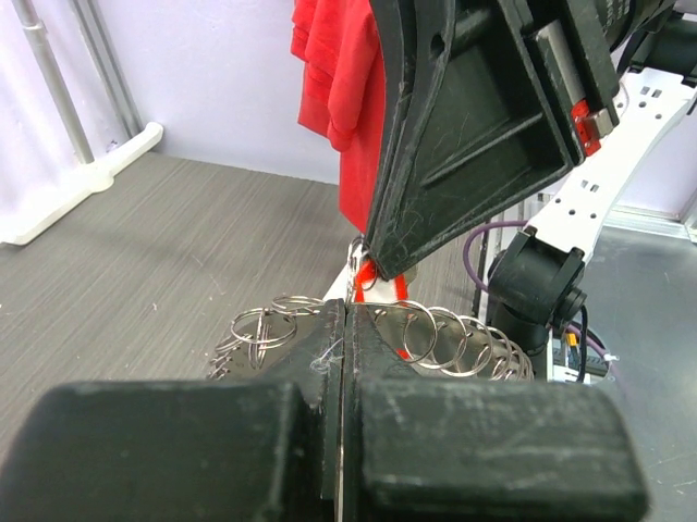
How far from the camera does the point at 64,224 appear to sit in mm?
676

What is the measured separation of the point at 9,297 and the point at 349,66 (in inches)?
21.73

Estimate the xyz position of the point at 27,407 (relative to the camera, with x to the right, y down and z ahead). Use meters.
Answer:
(-0.347, 0.156, 0.456)

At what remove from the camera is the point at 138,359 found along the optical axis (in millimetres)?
497

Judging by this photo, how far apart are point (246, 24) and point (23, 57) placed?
1.127 ft

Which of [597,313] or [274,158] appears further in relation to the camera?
[274,158]

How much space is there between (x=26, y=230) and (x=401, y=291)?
2.289ft

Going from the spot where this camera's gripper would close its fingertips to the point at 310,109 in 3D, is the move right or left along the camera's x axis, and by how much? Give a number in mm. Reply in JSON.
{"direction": "left", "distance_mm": 43}

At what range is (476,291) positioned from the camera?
22.15 inches

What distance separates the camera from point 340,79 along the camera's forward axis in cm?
35.2

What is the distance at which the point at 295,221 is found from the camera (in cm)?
67.5

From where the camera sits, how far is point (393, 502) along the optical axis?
30 millimetres

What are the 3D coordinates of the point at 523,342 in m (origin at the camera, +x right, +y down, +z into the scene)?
(0.191, 0.087, 0.466)

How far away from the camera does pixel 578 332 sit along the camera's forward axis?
1.672 feet

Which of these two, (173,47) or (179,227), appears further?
(173,47)

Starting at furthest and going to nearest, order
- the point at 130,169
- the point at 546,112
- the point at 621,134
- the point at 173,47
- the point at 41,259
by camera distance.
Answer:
1. the point at 130,169
2. the point at 173,47
3. the point at 41,259
4. the point at 621,134
5. the point at 546,112

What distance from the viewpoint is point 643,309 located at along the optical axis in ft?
1.763

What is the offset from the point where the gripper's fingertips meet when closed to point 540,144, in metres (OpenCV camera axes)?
(0.072, -0.060, 0.005)

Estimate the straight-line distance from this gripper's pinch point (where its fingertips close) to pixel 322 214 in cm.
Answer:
54.6

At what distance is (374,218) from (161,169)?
740 mm

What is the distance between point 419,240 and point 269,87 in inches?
26.15

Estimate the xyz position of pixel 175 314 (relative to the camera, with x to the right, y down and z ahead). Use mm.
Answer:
(-221, 66, 544)

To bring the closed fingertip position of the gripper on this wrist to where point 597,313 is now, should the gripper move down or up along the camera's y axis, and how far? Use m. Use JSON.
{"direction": "down", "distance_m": 0.047}

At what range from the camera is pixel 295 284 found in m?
0.580

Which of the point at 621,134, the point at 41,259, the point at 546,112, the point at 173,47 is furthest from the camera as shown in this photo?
the point at 173,47

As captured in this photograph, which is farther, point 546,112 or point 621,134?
point 621,134

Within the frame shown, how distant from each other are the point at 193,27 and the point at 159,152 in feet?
0.936
